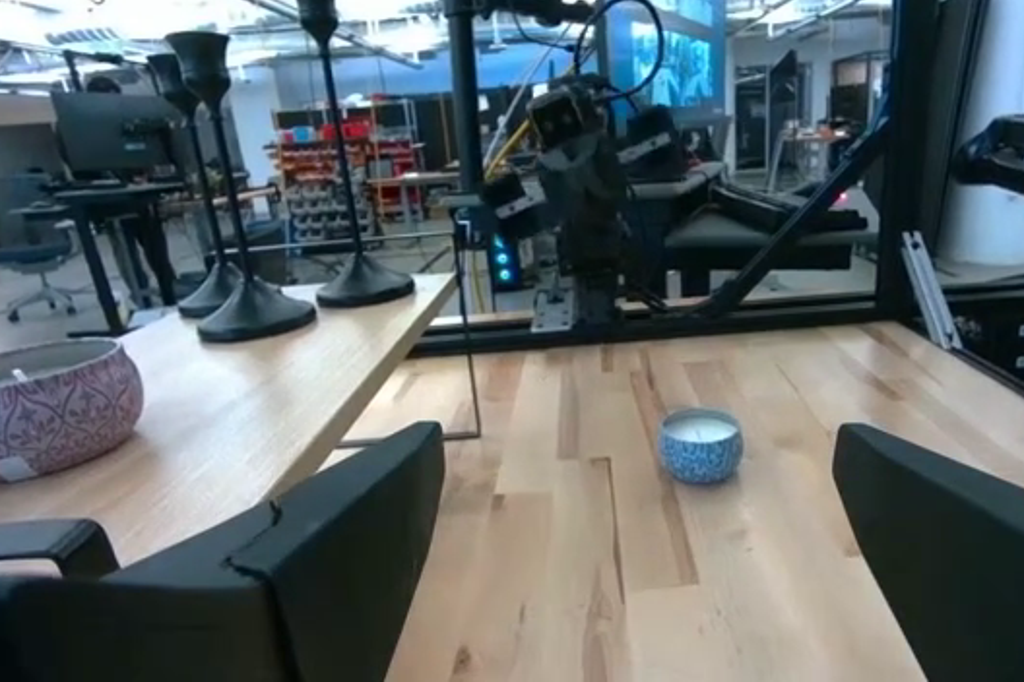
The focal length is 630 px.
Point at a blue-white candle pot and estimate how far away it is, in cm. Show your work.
Location: (701, 446)
Opposite edges: (656, 446), (743, 446)
Apparent size = 743 - 656 = 87 px
Physical size: about 6.5 cm
Distance from the camera = focal length * physical size / apparent size = 630 * 6.5 / 87 = 47.1 cm
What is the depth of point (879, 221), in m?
0.806
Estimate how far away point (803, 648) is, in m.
0.318
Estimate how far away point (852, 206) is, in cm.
83.8
